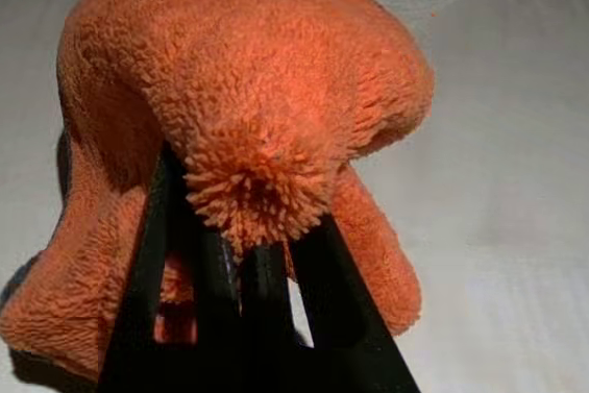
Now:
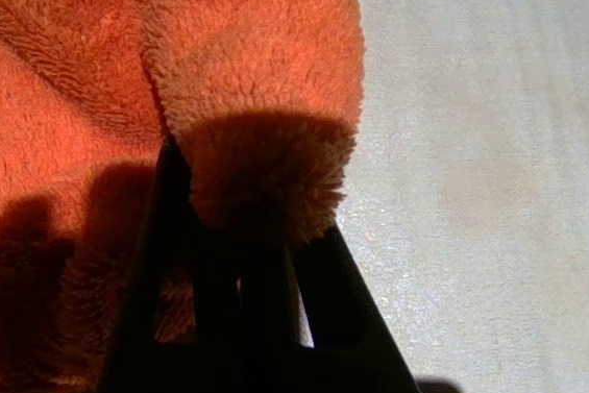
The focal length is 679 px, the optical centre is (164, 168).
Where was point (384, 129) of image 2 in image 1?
[441, 390]
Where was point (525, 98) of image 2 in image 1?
[529, 373]
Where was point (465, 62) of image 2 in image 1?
[489, 347]
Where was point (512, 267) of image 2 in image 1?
out of view
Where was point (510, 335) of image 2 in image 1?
out of view
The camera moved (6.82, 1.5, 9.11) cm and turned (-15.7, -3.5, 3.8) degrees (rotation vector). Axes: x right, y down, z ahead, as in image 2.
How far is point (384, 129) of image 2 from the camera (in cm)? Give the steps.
Match in image 1: (441, 390)
Lens distortion: small
Without the rotation = (441, 390) rotated by (15.7, 3.5, -3.8) degrees = (485, 180)
Disparity in x = 485 - 384 = 101 px
Pixels from centre = 485 - 164 = 321 px
Depth = (focal length * move right - pixels from centre * move ahead) / disparity = (679 * 6.82 - 321 * 9.11) / 101 = (4630.78 - 2924.31) / 101 = 1706.47 / 101 = 16.9 cm
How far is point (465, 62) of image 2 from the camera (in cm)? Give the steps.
Match in image 1: (489, 347)
Lens distortion: small
Without the rotation = (489, 347) rotated by (15.7, 3.5, -3.8) degrees = (536, 136)
Disparity in y = 136 - 62 = 74 px
Pixels from centre = 136 - 168 = -32 px
Depth = (focal length * move down - pixels from centre * move ahead) / disparity = (679 * 1.5 - (-32) * 9.11) / 74 = (1018.5 - (-291.52)) / 74 = 1310.02 / 74 = 17.7 cm
